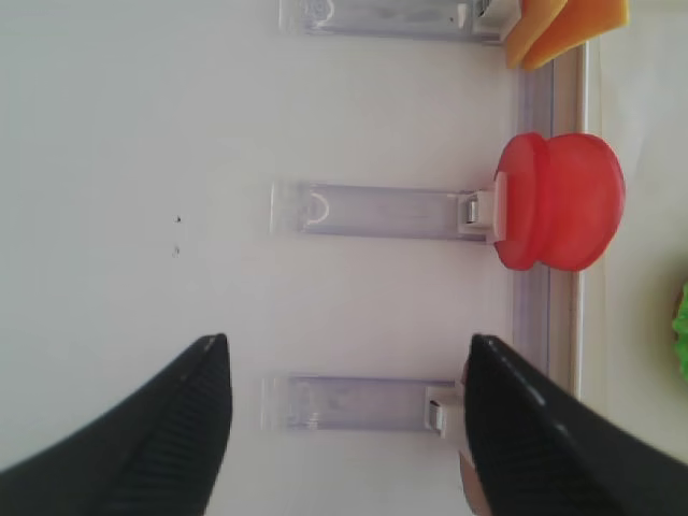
gripper advance to level with the cheese located at column 582, row 20 (centimeters):
22.3
tool-frame up/down offset to the cheese located at column 582, row 20 (centimeters):
7.3 up
end effector lateral offset to the cheese located at column 582, row 20 (centimeters):
13.6 right
